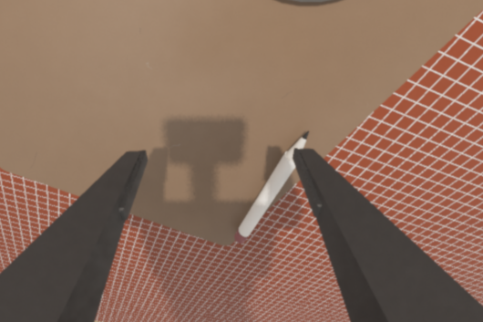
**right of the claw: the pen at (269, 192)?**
Yes

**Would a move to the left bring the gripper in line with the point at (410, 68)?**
No

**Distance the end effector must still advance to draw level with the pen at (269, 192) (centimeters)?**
4.4 cm

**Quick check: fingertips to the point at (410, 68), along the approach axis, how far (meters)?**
0.044 m

